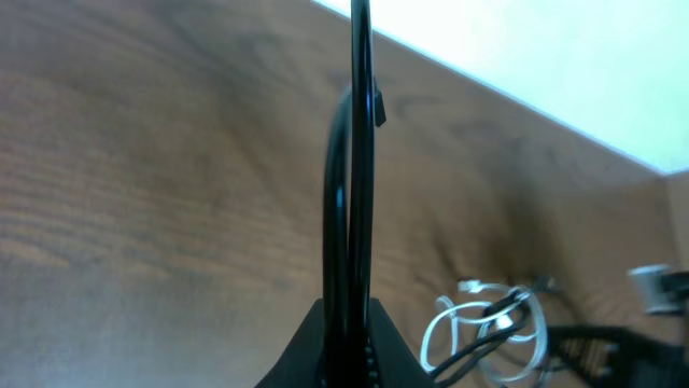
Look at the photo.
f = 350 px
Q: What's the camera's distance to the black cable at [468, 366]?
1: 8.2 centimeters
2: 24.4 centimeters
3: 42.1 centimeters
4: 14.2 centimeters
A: 3: 42.1 centimeters
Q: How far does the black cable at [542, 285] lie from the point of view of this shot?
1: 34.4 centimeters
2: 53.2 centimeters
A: 2: 53.2 centimeters
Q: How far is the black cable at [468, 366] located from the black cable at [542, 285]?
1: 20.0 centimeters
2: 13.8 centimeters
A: 1: 20.0 centimeters
